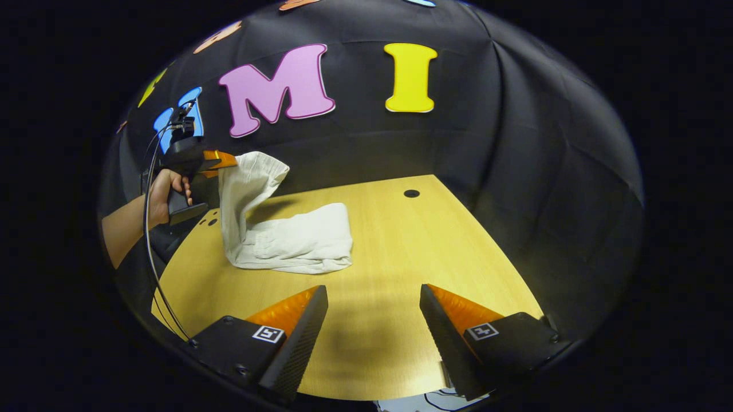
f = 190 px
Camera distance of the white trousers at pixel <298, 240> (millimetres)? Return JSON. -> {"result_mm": 424}
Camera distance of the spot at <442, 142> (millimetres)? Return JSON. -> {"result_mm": 576}
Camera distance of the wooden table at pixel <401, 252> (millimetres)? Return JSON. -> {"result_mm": 396}
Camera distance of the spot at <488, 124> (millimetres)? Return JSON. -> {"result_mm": 468}
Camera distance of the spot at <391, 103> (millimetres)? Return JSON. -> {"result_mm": 471}
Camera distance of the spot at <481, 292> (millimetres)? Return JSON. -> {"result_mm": 263}
